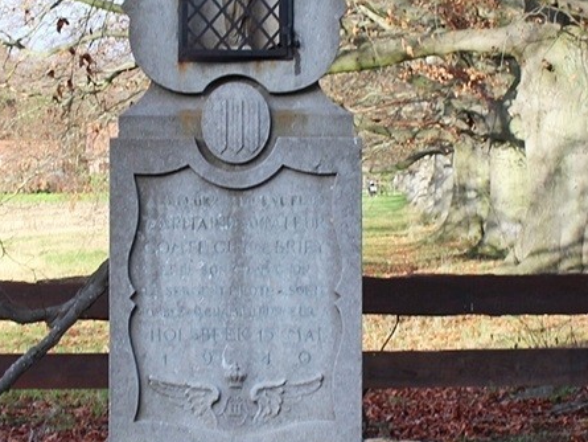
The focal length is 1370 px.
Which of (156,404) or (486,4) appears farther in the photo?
(486,4)

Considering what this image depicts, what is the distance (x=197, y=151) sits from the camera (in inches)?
221

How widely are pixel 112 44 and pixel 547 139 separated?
7.21 m

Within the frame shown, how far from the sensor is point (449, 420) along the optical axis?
10.6 metres

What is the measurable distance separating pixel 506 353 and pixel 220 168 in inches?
171

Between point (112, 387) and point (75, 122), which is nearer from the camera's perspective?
point (112, 387)

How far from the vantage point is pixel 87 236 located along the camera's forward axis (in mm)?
29651

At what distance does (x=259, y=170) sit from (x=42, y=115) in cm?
1491

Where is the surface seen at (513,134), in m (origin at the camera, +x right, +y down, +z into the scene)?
(3.88, -1.53, 24.49)

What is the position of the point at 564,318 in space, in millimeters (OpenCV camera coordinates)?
(3521, 1264, 18000)

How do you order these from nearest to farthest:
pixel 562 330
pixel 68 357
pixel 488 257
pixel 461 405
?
pixel 68 357, pixel 461 405, pixel 562 330, pixel 488 257

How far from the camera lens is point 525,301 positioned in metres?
9.46

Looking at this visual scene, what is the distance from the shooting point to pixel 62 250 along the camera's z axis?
3085 centimetres

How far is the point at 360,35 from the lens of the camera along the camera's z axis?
19327mm

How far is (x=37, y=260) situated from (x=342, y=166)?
23320mm

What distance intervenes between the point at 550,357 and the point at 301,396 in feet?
13.5

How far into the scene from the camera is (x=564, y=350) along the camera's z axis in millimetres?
9456

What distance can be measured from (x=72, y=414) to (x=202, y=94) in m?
5.69

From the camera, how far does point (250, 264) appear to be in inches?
223

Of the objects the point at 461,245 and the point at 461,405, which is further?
the point at 461,245

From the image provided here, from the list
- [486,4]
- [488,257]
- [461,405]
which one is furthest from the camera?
[488,257]

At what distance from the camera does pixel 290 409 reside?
5.71 meters

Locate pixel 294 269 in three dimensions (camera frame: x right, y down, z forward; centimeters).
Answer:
(0, 20, 567)
